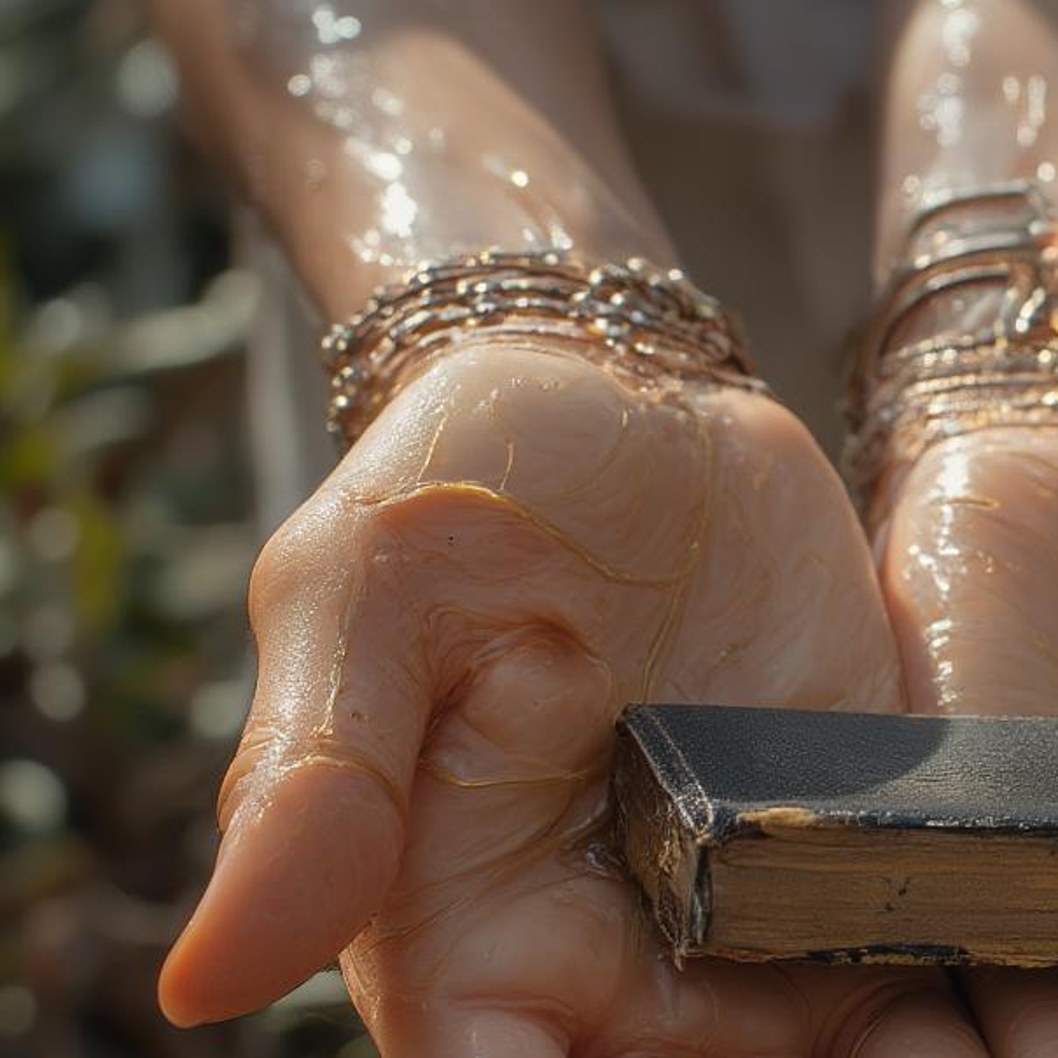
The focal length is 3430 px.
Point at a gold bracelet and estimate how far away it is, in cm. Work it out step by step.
Pixel: (537, 308)
Endpoints: (322, 341), (728, 312)
Apparent size = sqrt((728 - 322)^2 + (341 - 312)^2) = 407 px
Actual size: about 6.1 cm
Distance = focal length * actual size / apparent size = 3430 * 6.1 / 407 = 51.4 cm
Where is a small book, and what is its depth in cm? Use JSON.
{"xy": [948, 840], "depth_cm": 45.3}
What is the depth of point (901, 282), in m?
0.567
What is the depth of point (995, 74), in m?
0.592
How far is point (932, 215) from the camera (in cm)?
57.2
